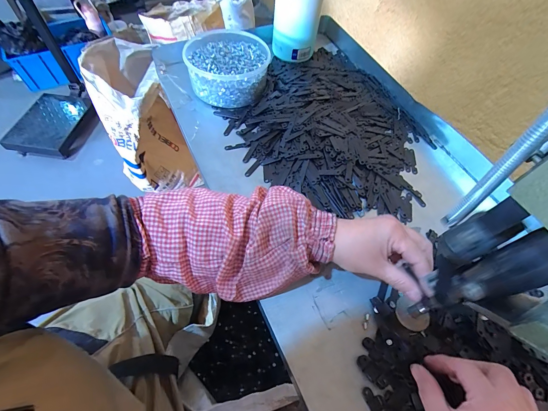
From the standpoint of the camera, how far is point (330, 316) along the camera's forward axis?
329 millimetres

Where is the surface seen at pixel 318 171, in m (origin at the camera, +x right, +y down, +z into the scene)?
(0.068, -0.052, 0.425)

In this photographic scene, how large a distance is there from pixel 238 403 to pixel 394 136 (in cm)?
51.9

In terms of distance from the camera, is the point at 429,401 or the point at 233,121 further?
the point at 233,121

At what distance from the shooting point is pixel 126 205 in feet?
0.977

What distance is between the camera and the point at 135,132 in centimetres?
99.2

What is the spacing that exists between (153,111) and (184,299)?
88.4cm

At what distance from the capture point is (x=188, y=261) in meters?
0.312

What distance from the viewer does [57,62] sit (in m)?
1.452

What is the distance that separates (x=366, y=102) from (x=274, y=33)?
24.3 centimetres

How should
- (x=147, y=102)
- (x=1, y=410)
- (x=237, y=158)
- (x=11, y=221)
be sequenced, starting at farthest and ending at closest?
(x=147, y=102)
(x=237, y=158)
(x=11, y=221)
(x=1, y=410)

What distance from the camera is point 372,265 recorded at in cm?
29.7

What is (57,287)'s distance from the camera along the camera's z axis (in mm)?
236

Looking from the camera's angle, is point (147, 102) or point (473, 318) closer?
point (473, 318)

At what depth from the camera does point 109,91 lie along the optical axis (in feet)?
3.012

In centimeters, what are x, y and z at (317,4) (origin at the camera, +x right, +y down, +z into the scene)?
(8.3, -38.0, 52.6)

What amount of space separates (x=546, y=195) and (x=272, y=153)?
35.2cm

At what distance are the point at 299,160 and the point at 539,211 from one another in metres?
0.321

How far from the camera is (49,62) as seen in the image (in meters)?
1.479

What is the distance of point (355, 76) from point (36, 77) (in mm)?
1868

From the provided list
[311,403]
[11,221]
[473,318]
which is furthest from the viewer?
[473,318]

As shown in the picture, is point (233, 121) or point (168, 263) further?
point (233, 121)

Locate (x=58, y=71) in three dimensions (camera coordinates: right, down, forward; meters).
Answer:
(-1.175, -0.733, 1.515)
